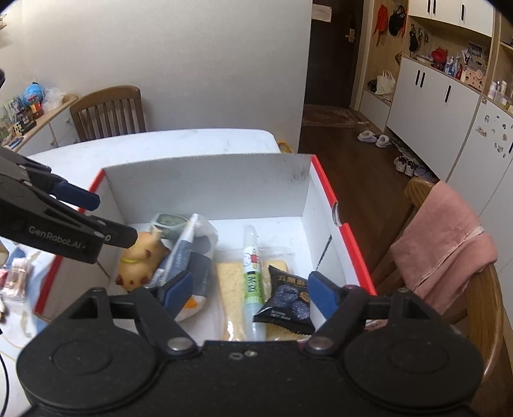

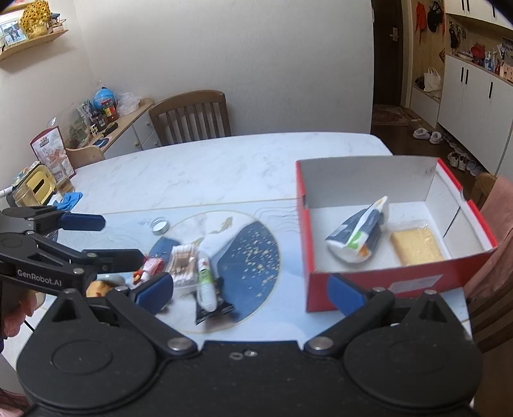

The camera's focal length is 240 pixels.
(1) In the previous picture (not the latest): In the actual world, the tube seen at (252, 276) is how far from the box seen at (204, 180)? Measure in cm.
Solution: Best guess: 13.9 cm.
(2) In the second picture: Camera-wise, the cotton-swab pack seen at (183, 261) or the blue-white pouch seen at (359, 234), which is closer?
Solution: Pretty sure it's the blue-white pouch.
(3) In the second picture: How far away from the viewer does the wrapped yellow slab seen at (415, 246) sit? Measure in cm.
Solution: Close to 31.6 cm.
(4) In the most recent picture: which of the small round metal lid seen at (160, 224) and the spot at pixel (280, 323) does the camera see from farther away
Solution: It's the small round metal lid seen at (160, 224).
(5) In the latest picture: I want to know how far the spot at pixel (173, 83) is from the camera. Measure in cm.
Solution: 115.5 cm or so.
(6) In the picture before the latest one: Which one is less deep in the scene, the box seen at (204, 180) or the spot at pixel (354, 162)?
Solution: Pretty sure it's the box seen at (204, 180).
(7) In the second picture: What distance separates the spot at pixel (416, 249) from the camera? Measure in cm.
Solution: 31.1 cm or so.
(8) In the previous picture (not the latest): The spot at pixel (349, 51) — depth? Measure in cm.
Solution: Roughly 217.9 cm.
